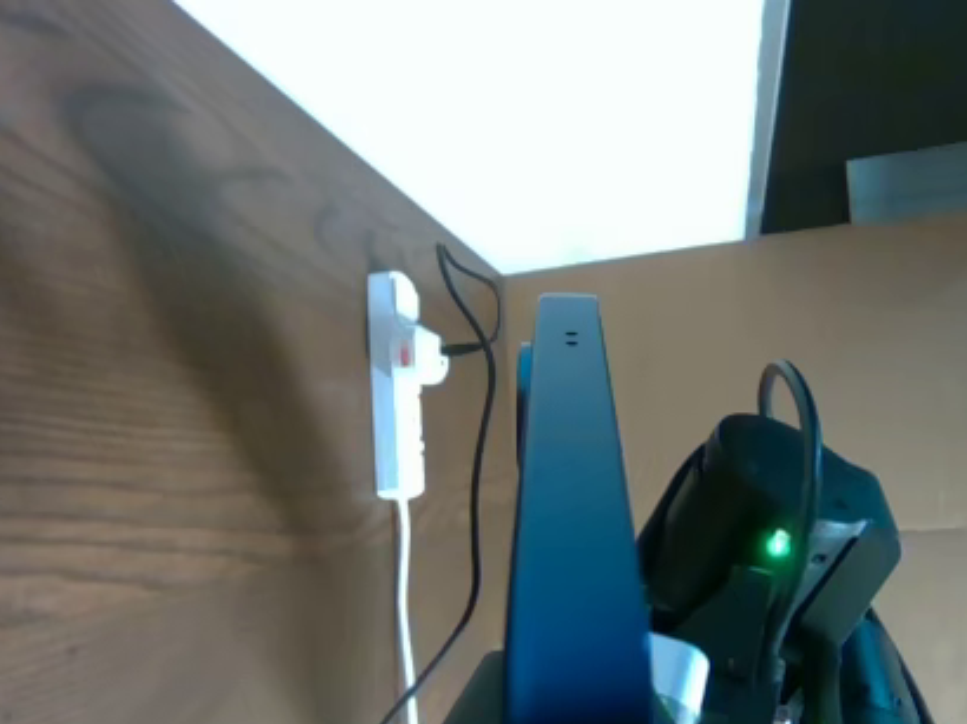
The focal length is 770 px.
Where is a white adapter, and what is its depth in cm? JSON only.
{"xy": [411, 366], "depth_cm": 68.0}
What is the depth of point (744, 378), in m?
1.010
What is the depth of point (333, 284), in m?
0.642
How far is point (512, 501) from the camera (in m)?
1.089
